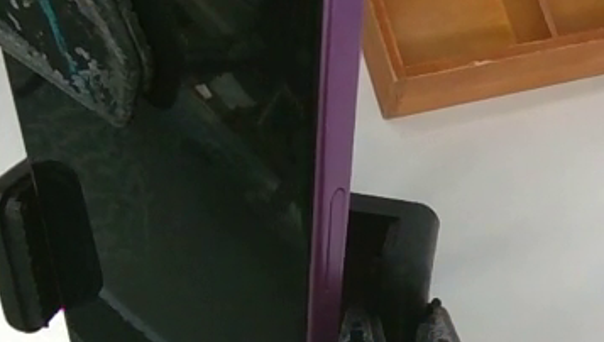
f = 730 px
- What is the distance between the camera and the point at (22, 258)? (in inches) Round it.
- Approximately 6 inches.
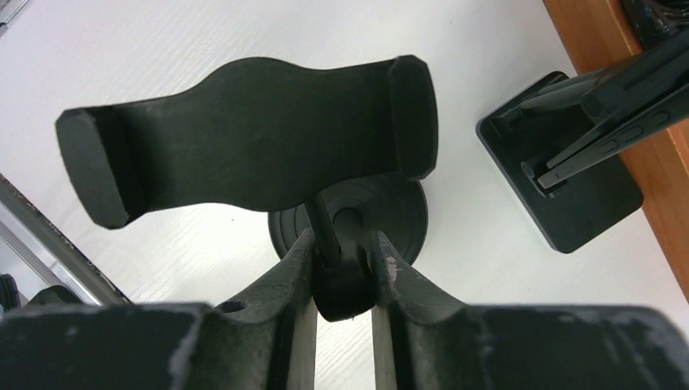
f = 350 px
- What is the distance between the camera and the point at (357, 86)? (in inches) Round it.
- Approximately 3 inches.
